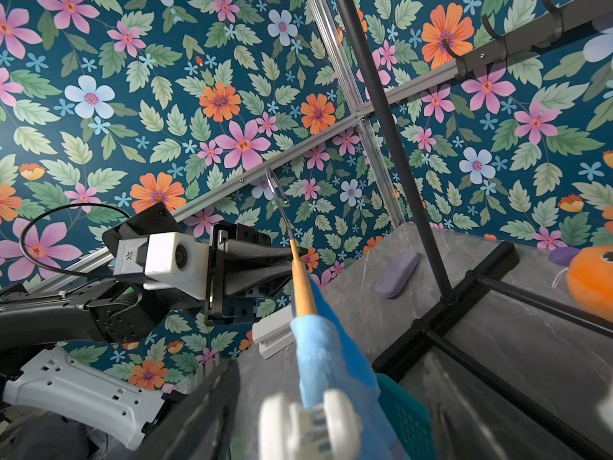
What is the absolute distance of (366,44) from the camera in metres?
0.345

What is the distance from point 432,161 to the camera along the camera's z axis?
693 mm

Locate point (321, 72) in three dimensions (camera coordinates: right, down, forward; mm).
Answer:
(48, -451, 781)

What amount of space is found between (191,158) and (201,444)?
703mm

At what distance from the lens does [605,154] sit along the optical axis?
14.53 inches

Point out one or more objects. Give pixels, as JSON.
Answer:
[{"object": "white clothespin", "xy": [309, 421]}]

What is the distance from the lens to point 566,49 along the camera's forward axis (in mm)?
350

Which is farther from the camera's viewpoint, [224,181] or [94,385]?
[224,181]

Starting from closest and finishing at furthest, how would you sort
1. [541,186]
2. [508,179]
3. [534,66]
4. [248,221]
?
[534,66]
[541,186]
[508,179]
[248,221]

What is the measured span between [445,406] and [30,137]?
0.821m

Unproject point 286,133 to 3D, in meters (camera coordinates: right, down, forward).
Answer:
(-0.055, -0.269, 0.767)

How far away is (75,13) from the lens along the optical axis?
1.877 feet

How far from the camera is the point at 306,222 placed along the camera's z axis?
0.841 metres

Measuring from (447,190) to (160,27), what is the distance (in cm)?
81.8

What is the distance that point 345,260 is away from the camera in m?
0.916

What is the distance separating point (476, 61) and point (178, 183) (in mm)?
699

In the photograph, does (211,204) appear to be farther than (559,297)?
Yes

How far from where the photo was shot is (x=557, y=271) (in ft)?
1.517
